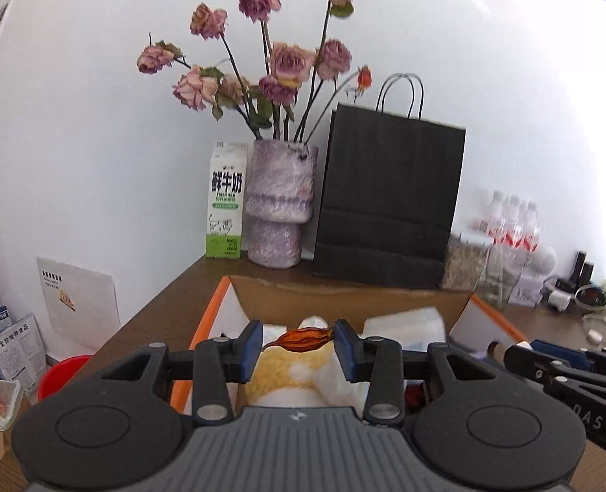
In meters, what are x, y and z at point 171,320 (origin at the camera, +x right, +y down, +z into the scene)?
(-0.170, 0.095, 0.344)

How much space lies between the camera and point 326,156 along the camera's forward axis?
21.48 inches

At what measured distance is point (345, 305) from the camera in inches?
13.40

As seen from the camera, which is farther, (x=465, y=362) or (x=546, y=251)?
(x=546, y=251)

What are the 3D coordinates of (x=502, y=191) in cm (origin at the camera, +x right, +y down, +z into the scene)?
(48.7, -13.6, 59.0)

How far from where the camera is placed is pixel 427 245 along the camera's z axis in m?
0.53

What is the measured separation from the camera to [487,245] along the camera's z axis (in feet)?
1.69

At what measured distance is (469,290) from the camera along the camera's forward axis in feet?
1.81

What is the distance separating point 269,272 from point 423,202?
31.8cm

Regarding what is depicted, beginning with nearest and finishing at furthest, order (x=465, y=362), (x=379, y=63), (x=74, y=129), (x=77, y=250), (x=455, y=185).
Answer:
(x=465, y=362) < (x=455, y=185) < (x=379, y=63) < (x=74, y=129) < (x=77, y=250)

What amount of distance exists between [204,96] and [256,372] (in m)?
0.40

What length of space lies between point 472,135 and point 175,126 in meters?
0.70

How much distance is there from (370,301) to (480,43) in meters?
0.69

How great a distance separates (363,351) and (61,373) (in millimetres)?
1085

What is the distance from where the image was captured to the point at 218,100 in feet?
1.43

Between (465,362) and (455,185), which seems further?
(455,185)

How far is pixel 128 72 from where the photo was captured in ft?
1.90

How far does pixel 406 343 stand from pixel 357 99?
504mm

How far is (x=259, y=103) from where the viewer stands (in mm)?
495

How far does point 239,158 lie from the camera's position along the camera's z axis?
21.22 inches

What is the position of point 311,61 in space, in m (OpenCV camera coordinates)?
(0.014, -0.290, 0.395)

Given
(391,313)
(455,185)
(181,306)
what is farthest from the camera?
(455,185)

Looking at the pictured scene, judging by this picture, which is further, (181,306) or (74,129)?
(74,129)
